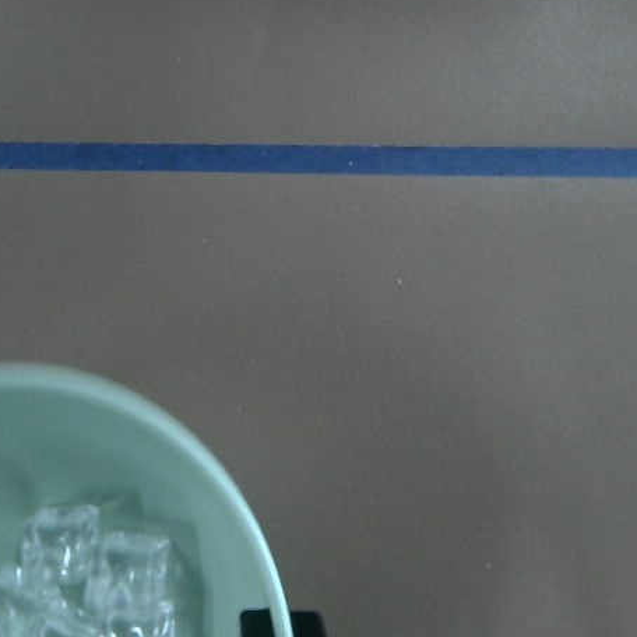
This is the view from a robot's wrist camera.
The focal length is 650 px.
Along the camera's viewing axis, the ice at (x=62, y=534) is 7 inches out.
